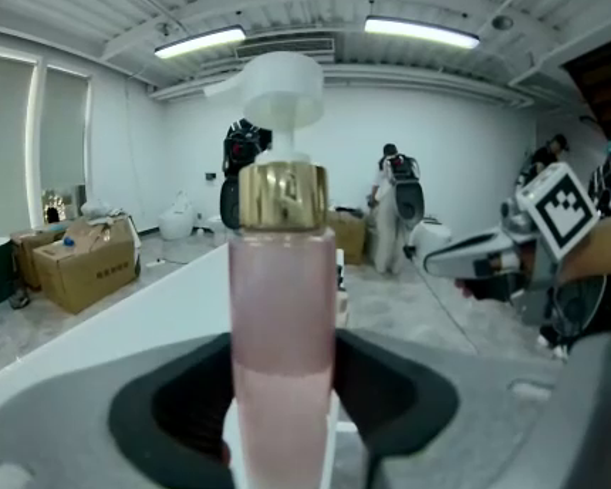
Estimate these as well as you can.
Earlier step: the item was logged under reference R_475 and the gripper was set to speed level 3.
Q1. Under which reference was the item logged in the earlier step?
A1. Reference R_475

Q2. Range to pixel 368,54, in meters?
A2. 2.26 m

Q3. how far away is pixel 353,280 from the camera in this shot
I need it in meters.
A3. 2.19 m

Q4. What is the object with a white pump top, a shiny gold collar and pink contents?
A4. It is a pump bottle.

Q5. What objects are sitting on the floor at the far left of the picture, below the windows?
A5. They are cardboard boxes.

Q6. For pixel 380,223 and the bottle at 282,351, whose distance to the camera is larger?
A6. Pixel 380,223

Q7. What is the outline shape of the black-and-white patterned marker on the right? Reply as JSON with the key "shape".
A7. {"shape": "square"}

